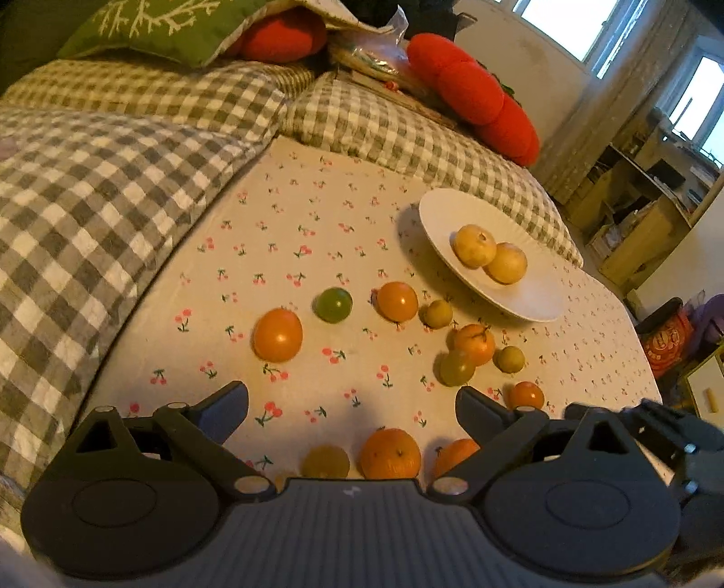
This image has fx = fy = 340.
Prompt: Work out how far the surface at column 281, row 467 is from the camera's viewpoint. [cm] A rough figure will do. Digits only.
Response: 18

Prompt: Could you check if the surface at column 188, row 97 is closer to the camera than 50 cm?
Response: yes

Prompt: Is the surface at column 350, row 35 in front of the surface at column 311, row 404, as seen from the camera?
Response: no

Prompt: what is distance of the surface at column 335, row 351 to the camera
[cm] A rough figure will do. Digits only.
Response: 25

Prompt: What depth would a depth sensor at the camera report for the surface at column 134, row 73 in cm? A rough figure will do. Digits only.
Response: 31

Prompt: Looking at this photo, what's the depth of the surface at column 617, row 199 in cm? A rough figure will do. Digits only.
Response: 183

Prompt: Roughly how far is the surface at column 281, row 467 from the surface at column 350, row 35 in the actual scene in cm? A rough figure will do. Digits only.
Response: 73

